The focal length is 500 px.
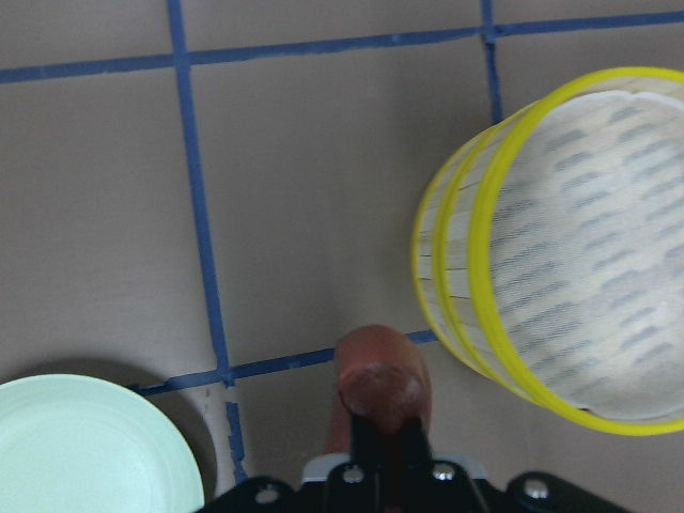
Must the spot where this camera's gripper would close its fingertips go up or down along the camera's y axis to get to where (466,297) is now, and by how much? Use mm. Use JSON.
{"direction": "up", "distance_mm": 34}

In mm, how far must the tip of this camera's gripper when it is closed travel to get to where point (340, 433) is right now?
15

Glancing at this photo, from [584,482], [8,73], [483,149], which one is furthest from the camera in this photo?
[584,482]

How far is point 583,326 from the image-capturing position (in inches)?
12.97

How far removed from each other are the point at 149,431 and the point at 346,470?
0.299 meters

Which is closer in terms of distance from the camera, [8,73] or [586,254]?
[586,254]

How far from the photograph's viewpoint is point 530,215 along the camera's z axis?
323 millimetres

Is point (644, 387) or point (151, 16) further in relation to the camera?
point (151, 16)

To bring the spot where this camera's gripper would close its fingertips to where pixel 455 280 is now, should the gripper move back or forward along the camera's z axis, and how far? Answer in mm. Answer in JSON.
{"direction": "forward", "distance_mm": 151}

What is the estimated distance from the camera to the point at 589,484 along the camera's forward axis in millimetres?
427

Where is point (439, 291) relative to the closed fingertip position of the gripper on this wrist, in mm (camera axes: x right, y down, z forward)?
(53, -35, 182)

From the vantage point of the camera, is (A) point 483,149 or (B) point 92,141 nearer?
(A) point 483,149

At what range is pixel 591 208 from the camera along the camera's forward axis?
1.083ft

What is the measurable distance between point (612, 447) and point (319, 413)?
0.852 feet

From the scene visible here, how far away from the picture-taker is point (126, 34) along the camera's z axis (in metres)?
0.373

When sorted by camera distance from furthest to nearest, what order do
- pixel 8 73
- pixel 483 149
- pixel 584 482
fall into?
1. pixel 584 482
2. pixel 8 73
3. pixel 483 149

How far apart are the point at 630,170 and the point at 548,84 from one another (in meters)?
0.124

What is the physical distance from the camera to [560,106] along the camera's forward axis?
1.020 ft

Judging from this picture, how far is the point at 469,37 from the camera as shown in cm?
40.8

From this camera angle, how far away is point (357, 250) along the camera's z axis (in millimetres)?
398

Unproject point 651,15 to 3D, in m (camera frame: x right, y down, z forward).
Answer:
(0.269, -0.213, 0.432)

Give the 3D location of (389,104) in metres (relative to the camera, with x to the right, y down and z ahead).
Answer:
(0.036, -0.124, 0.400)

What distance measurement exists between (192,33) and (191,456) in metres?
0.317

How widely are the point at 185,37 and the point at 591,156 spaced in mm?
307

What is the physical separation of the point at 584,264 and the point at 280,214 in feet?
0.726

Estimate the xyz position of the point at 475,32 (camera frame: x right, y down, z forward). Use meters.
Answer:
(0.107, -0.187, 0.409)

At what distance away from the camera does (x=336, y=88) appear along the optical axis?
0.393 metres
